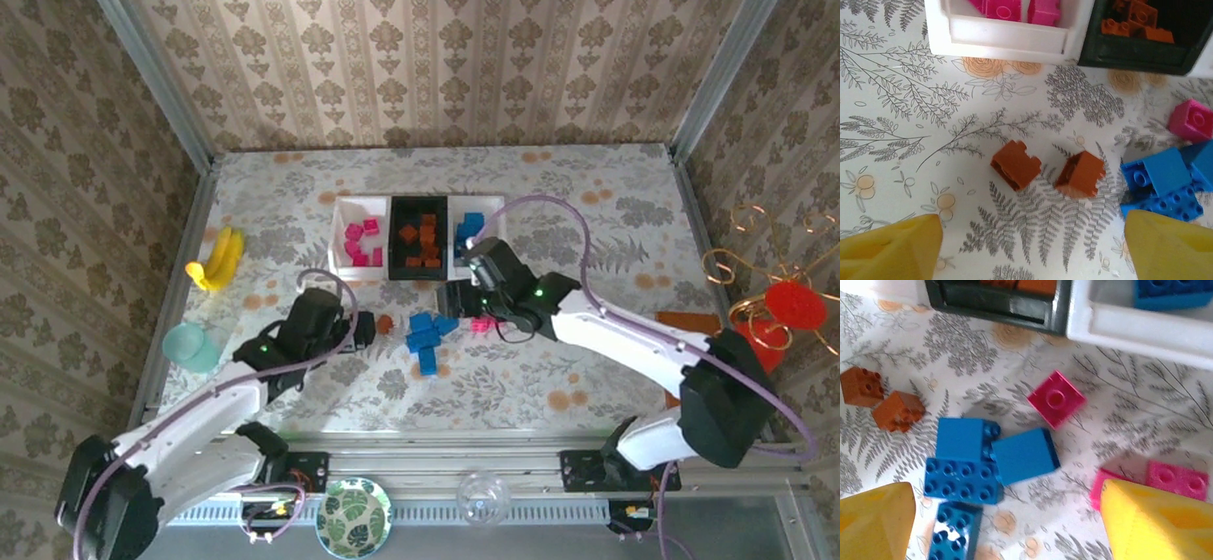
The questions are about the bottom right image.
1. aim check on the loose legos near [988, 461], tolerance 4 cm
No
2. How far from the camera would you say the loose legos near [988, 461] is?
20.9 cm
